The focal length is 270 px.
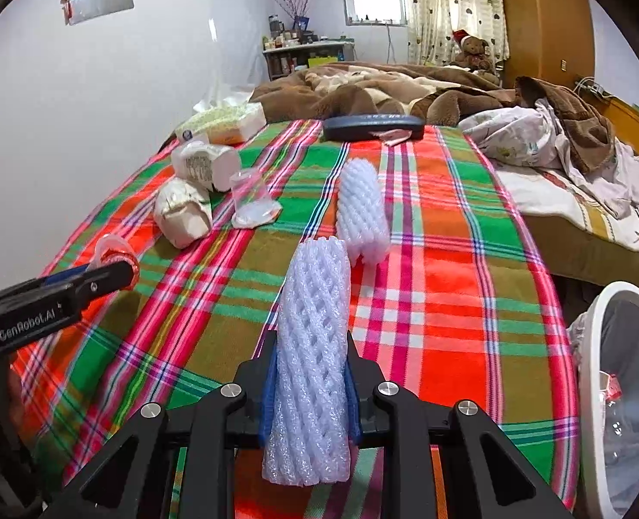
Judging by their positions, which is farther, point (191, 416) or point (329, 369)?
point (329, 369)

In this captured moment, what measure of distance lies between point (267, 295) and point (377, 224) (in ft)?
0.277

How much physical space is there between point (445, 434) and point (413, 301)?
0.103m

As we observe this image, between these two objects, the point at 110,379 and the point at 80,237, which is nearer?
the point at 110,379

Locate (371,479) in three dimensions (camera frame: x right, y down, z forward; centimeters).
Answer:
(2.6, 10.1, 9.0)

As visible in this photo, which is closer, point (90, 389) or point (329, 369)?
point (329, 369)

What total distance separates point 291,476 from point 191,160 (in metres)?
0.288

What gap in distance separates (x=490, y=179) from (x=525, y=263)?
0.447 feet

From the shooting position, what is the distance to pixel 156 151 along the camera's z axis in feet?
3.628

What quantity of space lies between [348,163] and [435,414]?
207 mm

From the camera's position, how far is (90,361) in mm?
136

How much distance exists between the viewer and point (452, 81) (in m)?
1.011

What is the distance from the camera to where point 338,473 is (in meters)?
0.063

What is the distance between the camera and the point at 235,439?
0.060m

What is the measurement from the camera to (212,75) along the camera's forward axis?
4.317 feet

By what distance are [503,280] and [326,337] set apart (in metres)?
0.146

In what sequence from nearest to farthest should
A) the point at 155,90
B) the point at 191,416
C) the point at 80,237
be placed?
the point at 191,416
the point at 80,237
the point at 155,90

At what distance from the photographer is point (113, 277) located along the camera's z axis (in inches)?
5.11

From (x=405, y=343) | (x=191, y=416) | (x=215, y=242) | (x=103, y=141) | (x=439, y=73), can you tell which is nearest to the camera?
(x=191, y=416)

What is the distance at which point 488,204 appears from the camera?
0.223 meters

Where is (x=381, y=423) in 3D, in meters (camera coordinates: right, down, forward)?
(0.019, 0.047, 0.065)

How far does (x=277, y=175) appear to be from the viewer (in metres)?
0.287

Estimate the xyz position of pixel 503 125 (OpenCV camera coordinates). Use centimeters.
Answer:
(42.6, -31.2, 44.5)
